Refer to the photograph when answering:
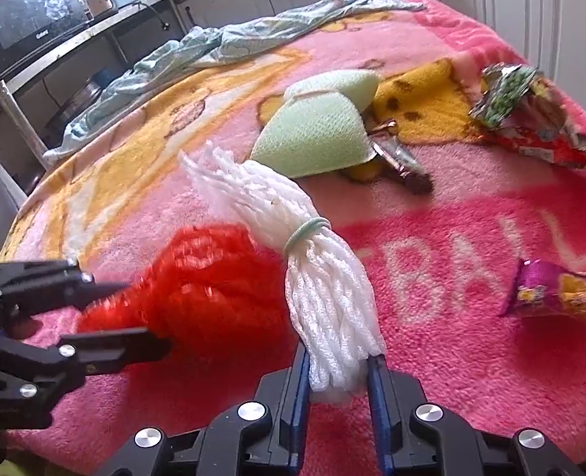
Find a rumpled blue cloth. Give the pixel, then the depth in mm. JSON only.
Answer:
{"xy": [232, 39], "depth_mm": 495}

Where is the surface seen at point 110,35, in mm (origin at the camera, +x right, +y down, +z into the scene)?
(-983, -1052, 1335)

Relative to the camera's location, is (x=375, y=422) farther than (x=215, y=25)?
No

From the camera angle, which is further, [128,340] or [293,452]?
[128,340]

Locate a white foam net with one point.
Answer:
(320, 276)

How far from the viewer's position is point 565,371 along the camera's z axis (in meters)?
0.10

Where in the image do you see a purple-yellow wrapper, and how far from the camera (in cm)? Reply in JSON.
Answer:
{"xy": [585, 293], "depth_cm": 10.0}

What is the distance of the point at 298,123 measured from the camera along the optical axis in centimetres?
22.4

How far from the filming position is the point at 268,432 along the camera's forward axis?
7.4cm

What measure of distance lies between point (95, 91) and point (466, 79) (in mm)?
1086

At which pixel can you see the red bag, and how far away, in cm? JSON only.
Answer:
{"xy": [210, 287], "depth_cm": 13.8}

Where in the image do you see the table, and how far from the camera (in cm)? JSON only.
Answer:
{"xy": [536, 386], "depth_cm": 10.4}

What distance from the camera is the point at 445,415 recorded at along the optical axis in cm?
7.1

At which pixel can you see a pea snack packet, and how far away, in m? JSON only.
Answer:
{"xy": [519, 105], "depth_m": 0.160}

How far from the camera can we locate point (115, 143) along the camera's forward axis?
444mm

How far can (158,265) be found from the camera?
0.15m

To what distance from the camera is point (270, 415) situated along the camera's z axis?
77 millimetres

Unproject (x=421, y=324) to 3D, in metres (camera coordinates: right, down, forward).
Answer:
(0.059, 0.040, 0.144)

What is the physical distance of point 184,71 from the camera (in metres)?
0.52

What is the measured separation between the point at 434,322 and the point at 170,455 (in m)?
0.12

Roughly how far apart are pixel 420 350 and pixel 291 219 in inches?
3.22

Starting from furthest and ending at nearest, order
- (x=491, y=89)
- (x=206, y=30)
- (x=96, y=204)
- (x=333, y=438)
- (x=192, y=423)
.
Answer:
(x=206, y=30)
(x=96, y=204)
(x=491, y=89)
(x=192, y=423)
(x=333, y=438)

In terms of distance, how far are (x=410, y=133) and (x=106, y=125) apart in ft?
1.77
